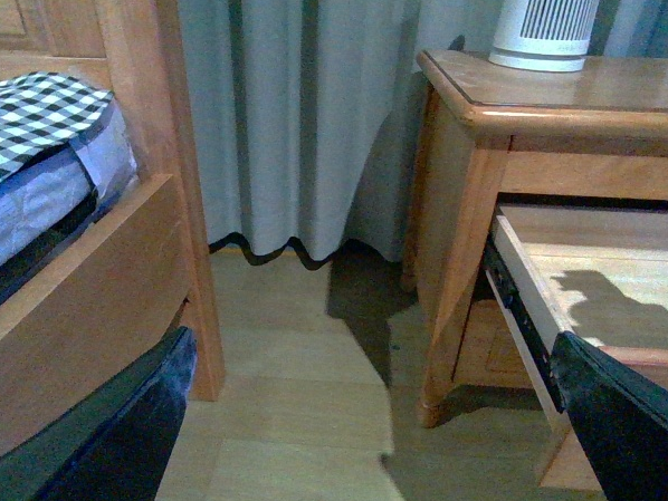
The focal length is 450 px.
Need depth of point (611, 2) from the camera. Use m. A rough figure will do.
0.72m.

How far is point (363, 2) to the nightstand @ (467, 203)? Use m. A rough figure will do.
0.48m.

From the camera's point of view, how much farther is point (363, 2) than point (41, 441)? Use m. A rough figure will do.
0.70m.

